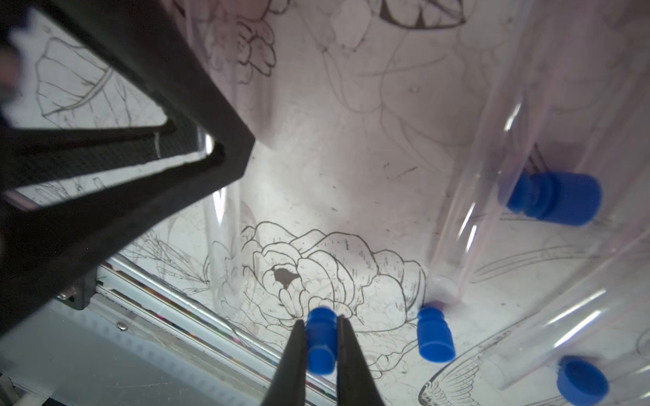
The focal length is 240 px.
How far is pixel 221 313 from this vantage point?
16.9 cm

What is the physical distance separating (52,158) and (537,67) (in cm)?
13.5

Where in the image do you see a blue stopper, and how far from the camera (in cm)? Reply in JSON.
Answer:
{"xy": [320, 343], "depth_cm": 8.7}

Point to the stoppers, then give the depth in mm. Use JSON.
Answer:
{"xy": [436, 335], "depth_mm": 109}

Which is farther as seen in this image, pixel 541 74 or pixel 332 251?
pixel 332 251

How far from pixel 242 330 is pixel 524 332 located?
17.1cm

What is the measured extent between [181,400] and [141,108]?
12.42 inches

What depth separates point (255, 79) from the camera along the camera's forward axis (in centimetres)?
8.4

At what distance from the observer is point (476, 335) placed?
12.8 centimetres

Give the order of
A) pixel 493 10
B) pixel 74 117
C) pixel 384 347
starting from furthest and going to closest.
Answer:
pixel 384 347
pixel 74 117
pixel 493 10

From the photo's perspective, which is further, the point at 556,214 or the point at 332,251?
the point at 332,251

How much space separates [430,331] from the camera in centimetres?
11.1

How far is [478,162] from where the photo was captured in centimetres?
8.4

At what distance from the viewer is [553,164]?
80 mm

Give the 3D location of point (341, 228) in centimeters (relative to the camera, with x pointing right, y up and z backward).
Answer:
(0.7, -1.1, -11.0)

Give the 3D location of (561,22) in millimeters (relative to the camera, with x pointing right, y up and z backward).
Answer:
(61, 44, -62)

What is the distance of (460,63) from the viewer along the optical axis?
7.0cm

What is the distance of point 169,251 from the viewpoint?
0.14m

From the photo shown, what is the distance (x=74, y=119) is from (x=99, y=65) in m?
0.03
